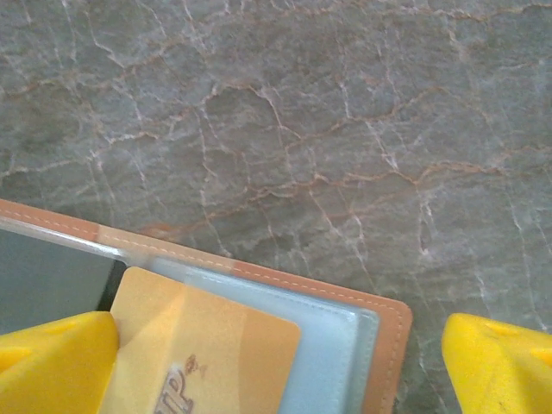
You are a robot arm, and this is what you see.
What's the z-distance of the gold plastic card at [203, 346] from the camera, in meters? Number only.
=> 0.098
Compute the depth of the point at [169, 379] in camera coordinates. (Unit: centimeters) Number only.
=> 9.6
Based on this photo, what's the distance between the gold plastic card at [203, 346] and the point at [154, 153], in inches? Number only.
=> 2.4
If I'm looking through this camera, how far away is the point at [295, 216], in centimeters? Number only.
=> 11.0
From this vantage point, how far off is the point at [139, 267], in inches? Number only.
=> 4.1
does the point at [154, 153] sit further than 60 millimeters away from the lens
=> Yep.
